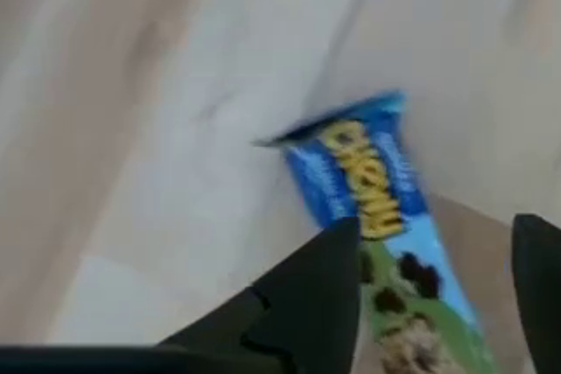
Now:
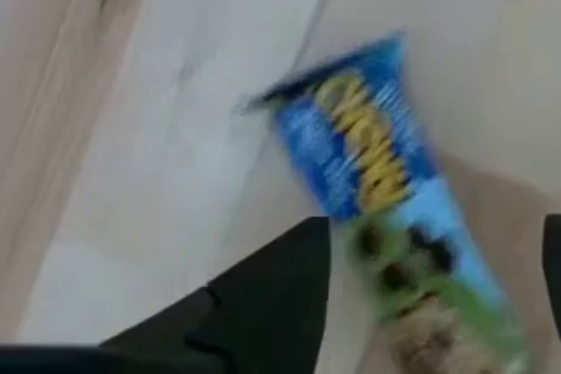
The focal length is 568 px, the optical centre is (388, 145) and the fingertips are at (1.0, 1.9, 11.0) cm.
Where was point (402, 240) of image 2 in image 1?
[394, 268]
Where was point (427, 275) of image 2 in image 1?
[414, 300]
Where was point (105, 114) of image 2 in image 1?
[136, 145]
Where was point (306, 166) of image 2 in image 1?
[314, 198]
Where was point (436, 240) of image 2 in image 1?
[423, 269]
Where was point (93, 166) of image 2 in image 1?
[124, 190]
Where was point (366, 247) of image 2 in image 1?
[364, 272]
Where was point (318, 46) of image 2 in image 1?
[327, 94]
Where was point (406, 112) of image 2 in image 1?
[402, 157]
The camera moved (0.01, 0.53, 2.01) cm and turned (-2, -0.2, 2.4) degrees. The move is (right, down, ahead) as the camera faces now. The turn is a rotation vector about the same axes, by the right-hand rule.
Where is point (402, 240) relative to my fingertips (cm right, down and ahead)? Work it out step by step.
Match in image 1: (394, 268)
Lens distortion: small
Corrected for the turn = (394, 268) rotated by (2, 0.2, -2.4) degrees = (401, 247)
Shift in y = 247 - 240 = 7 px, too small to triangulate
Depth by eye ≈ 13.3 cm
Right of the camera = (x - centre x) × depth / focal length = (402 - 388) × 13.3 / 568 = 0.3 cm
Down from the camera = (y - centre y) × depth / focal length = (240 - 145) × 13.3 / 568 = 2.2 cm
From the fingertips = (right, down, depth) - fingertips = (0.3, 2.2, 13.3) - (1.0, 1.9, 11.0) = (-0.7, 0.3, 2.3) cm
Between the fingers? no
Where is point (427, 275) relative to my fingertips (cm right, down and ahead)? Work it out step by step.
Match in image 1: (414, 300)
Lens distortion: small
Corrected for the turn = (414, 300) rotated by (2, 0.2, -2.4) degrees = (422, 278)
Shift in x = 422 - 427 = -5 px, too small to triangulate
Depth by eye ≈ 13.2 cm
Right of the camera = (x - centre x) × depth / focal length = (427 - 388) × 13.2 / 568 = 0.9 cm
Down from the camera = (y - centre y) × depth / focal length = (275 - 145) × 13.2 / 568 = 3.0 cm
From the fingertips = (right, down, depth) - fingertips = (0.9, 3.0, 13.2) - (1.0, 1.9, 11.0) = (-0.1, 1.1, 2.2) cm
Between the fingers? no
